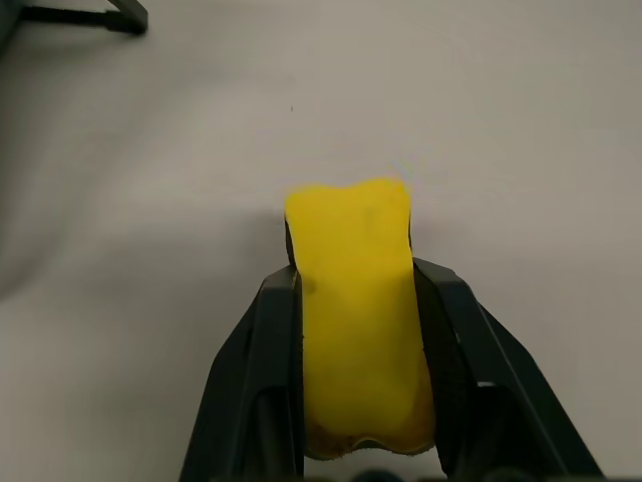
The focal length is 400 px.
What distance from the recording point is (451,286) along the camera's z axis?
76mm

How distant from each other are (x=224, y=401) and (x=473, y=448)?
42 mm

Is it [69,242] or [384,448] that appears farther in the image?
[69,242]

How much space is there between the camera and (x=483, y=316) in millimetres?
69

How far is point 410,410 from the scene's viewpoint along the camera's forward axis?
7.6 centimetres

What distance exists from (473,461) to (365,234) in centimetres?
5.1

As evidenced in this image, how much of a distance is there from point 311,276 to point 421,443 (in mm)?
40

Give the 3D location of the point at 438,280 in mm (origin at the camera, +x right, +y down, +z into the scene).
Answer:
(24, 8, 78)

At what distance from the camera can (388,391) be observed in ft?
0.25

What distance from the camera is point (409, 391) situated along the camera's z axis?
0.254 feet

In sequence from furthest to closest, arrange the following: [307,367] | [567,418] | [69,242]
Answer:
1. [69,242]
2. [307,367]
3. [567,418]

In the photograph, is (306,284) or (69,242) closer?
(306,284)

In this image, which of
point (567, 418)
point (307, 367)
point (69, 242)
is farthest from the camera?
point (69, 242)

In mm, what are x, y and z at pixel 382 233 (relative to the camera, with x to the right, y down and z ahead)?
(16, -2, 95)

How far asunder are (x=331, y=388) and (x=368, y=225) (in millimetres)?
39

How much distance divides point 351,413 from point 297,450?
0.048ft

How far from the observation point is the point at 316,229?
0.318 ft

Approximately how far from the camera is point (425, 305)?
0.263ft

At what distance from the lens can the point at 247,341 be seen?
0.07 m

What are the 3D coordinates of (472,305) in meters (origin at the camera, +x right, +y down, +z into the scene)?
(0.028, 0.012, 0.071)

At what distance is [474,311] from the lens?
70mm

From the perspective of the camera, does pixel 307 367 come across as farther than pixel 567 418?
Yes

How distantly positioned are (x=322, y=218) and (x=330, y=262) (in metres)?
0.01
